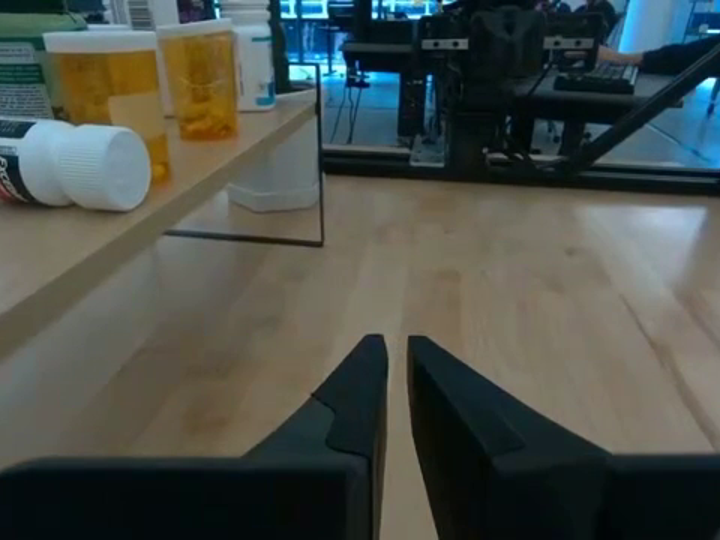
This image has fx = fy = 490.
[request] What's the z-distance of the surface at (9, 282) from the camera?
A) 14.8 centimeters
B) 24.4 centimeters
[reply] A)
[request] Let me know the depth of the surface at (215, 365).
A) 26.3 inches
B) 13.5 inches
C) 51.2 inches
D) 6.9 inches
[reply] B)
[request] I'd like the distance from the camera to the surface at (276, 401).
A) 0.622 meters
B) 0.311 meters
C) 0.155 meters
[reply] B)
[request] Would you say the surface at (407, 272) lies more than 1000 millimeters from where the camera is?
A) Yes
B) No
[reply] B)
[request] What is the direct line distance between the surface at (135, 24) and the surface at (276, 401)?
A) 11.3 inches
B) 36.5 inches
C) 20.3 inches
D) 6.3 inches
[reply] A)
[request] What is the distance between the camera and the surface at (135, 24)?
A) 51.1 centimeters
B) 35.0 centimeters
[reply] B)
